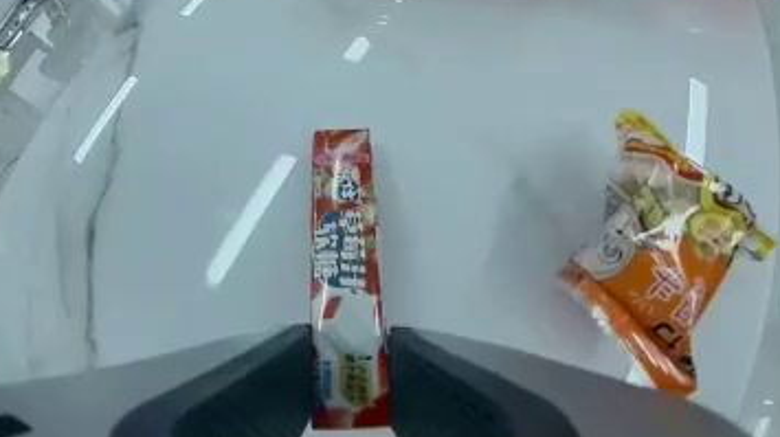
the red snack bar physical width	2.4 cm.
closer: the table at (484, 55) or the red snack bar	The red snack bar.
